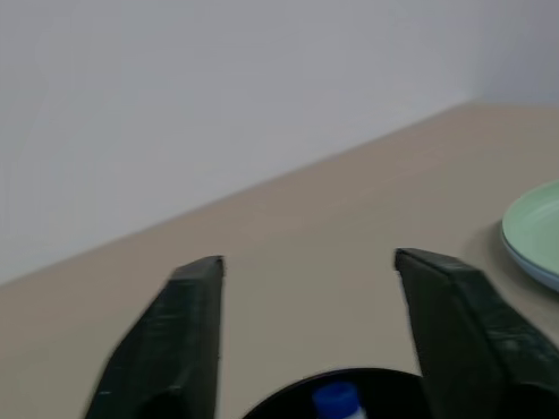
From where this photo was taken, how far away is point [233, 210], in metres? About 0.609 m
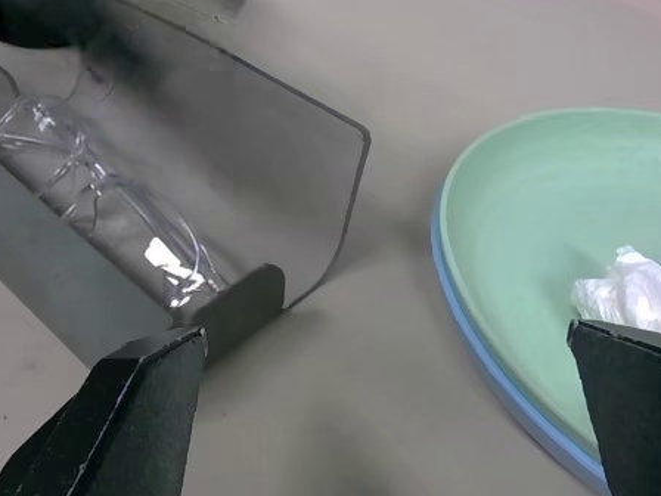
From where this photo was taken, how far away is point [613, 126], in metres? About 0.246 m
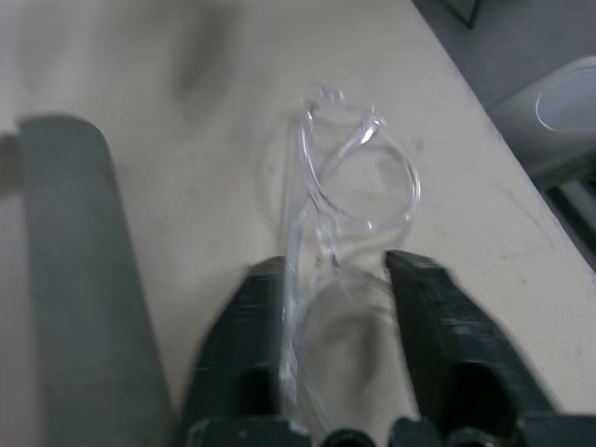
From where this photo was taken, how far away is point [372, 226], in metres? About 0.127 m
